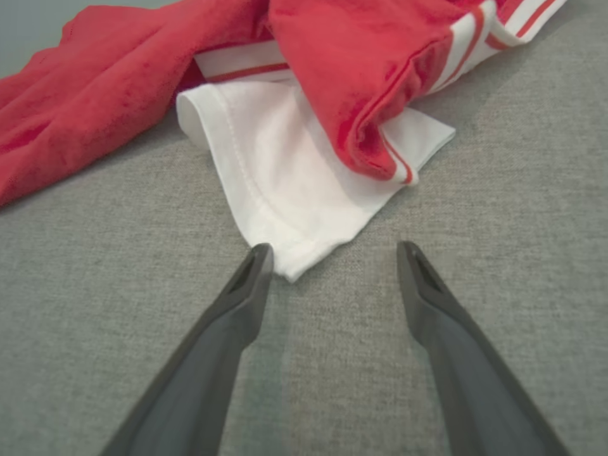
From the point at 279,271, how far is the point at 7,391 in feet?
0.385

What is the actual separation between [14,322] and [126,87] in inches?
4.46

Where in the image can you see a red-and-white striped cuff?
(487,25)

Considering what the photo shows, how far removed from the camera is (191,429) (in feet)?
0.190

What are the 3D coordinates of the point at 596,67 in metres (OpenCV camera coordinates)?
(0.137, -0.076, 0.133)

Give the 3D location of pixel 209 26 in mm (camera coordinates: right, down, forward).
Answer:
(-41, -89, 138)

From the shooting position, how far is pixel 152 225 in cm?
13.8

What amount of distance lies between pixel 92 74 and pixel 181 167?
0.282 feet

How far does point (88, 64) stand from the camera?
0.581ft

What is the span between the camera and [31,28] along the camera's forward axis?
73.0 cm

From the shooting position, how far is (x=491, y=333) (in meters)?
0.089

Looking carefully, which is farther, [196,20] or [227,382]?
[196,20]

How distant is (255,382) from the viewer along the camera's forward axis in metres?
0.099

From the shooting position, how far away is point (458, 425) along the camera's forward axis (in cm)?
6.2

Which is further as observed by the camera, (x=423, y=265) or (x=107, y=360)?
(x=107, y=360)

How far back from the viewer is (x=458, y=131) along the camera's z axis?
0.127 metres

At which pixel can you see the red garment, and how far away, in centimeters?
(76, 126), 15.3 centimeters

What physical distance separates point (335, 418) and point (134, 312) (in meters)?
0.083

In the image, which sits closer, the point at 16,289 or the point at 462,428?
the point at 462,428
